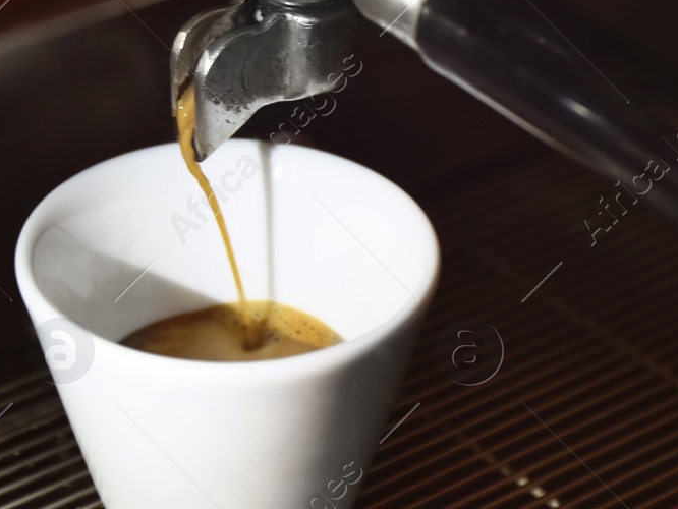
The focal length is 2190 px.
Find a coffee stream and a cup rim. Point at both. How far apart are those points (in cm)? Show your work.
Coffee stream: pixel (238, 316), depth ≈ 45.7 cm
Cup rim: pixel (211, 365), depth ≈ 38.9 cm
Offset across the image ≈ 0.6 cm
Depth offset = 45.7 - 38.9 = 6.8 cm
Straight-line distance = sqrt(offset across the image^2 + depth offset^2) = sqrt(0.6^2 + 6.8^2) = 6.8 cm
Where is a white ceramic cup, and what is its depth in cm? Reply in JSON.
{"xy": [206, 413], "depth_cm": 39.4}
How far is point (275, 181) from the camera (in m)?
0.44
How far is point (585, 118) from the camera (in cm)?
30.5
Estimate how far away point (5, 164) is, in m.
0.48
